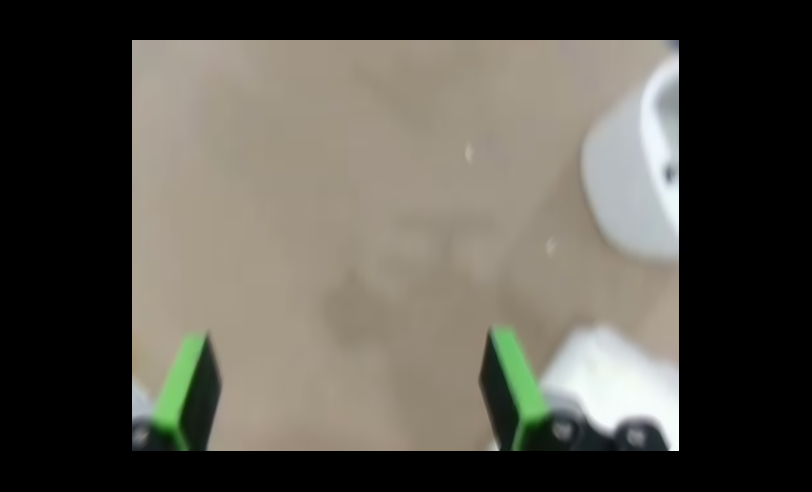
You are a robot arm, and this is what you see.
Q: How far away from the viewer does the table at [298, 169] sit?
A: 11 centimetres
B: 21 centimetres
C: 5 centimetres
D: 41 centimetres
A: D
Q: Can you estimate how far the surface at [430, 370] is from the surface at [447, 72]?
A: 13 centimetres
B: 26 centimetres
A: B
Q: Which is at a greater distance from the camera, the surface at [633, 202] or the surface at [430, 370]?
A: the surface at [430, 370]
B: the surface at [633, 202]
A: A
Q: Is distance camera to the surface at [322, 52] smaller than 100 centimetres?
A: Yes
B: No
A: A
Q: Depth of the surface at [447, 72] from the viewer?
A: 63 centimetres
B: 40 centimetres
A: B
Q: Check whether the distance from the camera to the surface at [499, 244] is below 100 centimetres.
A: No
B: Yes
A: B
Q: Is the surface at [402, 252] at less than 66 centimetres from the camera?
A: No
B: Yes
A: B
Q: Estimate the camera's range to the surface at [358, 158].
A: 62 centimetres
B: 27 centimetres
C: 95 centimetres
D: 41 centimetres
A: D
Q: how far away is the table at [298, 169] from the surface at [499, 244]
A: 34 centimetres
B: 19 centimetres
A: B
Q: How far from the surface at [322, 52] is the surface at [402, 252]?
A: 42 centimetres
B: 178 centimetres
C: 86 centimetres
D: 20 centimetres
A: D
